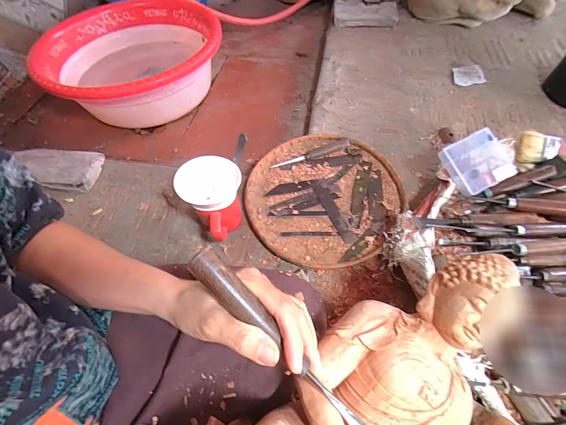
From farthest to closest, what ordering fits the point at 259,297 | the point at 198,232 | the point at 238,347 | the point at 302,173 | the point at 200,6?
the point at 200,6
the point at 302,173
the point at 198,232
the point at 259,297
the point at 238,347

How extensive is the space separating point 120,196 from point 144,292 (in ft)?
1.292

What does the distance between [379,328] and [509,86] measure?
79.8 cm

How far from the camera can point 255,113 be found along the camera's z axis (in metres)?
0.759

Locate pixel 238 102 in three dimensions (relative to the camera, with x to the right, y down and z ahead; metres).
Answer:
(-0.133, -0.325, 0.802)

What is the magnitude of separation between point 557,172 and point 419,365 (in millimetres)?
427

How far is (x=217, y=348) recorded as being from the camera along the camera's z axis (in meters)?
0.269

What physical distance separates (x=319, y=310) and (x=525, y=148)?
17.53 inches

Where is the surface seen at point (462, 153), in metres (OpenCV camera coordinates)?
(0.295, -0.098, 0.447)

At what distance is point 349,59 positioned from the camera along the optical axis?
31.63 inches

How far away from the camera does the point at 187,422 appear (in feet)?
0.820

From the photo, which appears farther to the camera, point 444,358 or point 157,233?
point 157,233

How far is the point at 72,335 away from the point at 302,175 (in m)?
0.437

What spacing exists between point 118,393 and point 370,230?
407 millimetres

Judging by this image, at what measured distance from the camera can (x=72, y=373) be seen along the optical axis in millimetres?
190

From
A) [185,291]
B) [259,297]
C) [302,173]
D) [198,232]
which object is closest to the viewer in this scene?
[259,297]

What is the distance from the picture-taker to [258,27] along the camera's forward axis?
1047 millimetres

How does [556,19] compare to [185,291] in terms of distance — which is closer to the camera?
[185,291]

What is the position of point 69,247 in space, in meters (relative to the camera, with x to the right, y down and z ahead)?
(-0.216, 0.035, 0.274)

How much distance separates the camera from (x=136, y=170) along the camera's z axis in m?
0.591

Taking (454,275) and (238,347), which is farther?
(454,275)

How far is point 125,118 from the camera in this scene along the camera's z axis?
706 millimetres

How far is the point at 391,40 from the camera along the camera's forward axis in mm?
855
